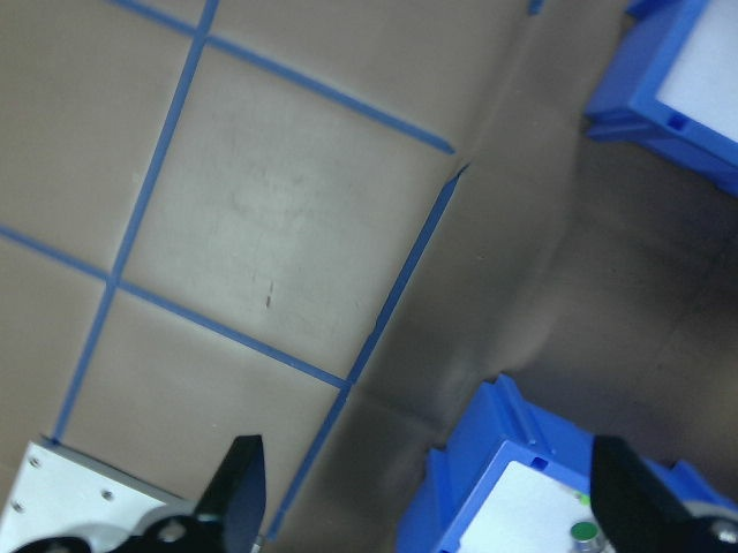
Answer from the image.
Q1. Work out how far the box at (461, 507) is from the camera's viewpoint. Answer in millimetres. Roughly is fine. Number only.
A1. 380

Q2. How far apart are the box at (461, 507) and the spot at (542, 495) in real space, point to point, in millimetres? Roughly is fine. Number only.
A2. 154

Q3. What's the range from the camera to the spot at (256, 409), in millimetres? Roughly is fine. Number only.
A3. 512

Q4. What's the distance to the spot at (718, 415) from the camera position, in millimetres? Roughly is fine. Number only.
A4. 489

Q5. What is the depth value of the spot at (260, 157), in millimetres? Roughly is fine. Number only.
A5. 461

